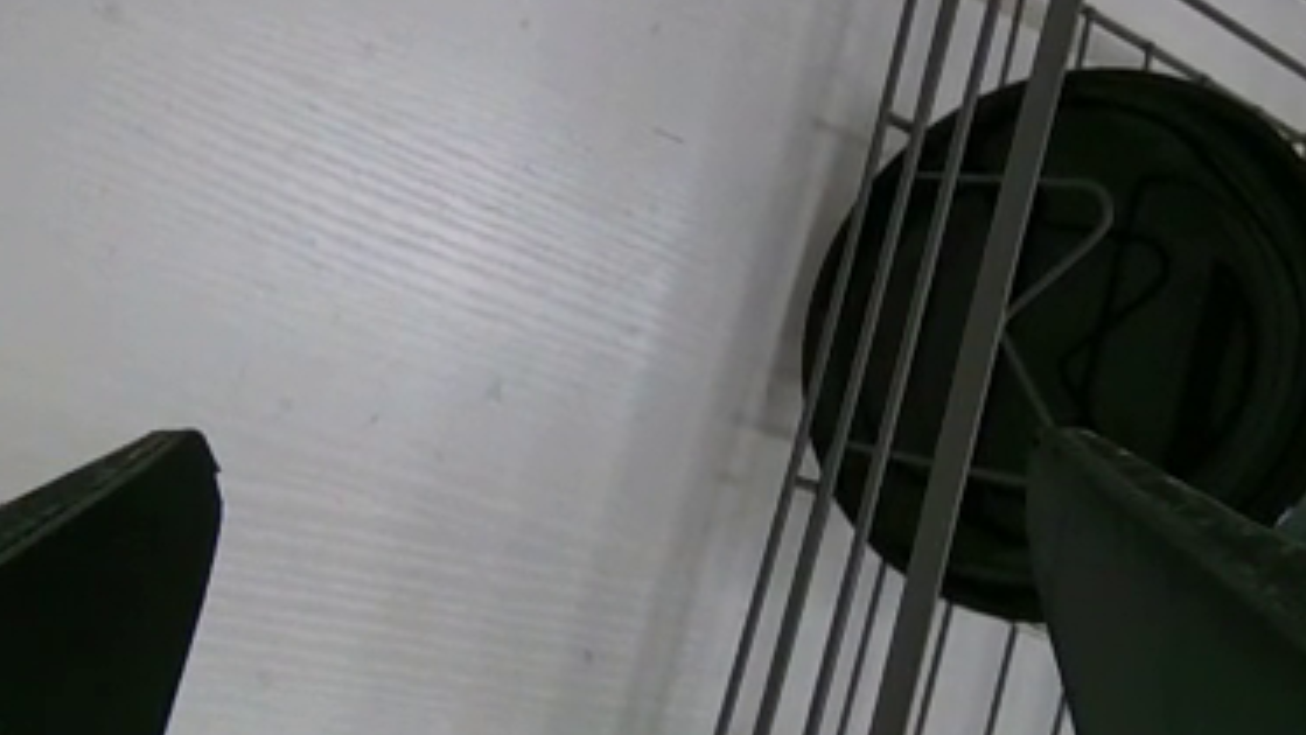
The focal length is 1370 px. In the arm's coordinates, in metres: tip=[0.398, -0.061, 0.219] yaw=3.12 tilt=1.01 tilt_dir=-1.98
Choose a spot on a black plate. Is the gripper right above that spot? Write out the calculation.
Black plate: pixel (1195, 341)
Going straight down, the gripper lands at: (202, 387)
Error right in the picture ≈ 0.220 m
Error up in the picture ≈ 0.010 m
Picture right, in the arm's axes = (cos(yaw), sin(yaw)) = (cos(3.12), sin(3.12)) = (-1.000, 0.022)
Picture up, in the arm's axes = (-sin(yaw), cos(yaw)) = (-0.022, -1.000)
Move = error right × picture right + error up × picture up = 0.220 × (-1.000, 0.022) + 0.010 × (-0.022, -1.000) = (-0.220, -0.005) m
Goal = tip + move = (0.398, -0.061) + (-0.220, -0.005) = (0.178, -0.066) m
Distance to move = √((-0.220)² + (-0.005)²) = 0.220 m
Lined up (within 0.02 m)? 0.220 ≥ 0.02, so no
